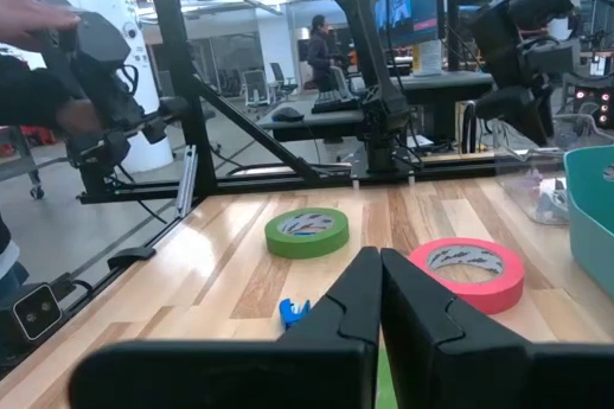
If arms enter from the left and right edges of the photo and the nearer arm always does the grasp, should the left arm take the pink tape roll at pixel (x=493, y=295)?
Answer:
no
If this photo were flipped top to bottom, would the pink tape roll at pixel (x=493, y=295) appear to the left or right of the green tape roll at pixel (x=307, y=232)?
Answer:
right
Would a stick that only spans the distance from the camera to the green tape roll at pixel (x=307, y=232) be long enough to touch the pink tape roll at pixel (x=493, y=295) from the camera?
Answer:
yes
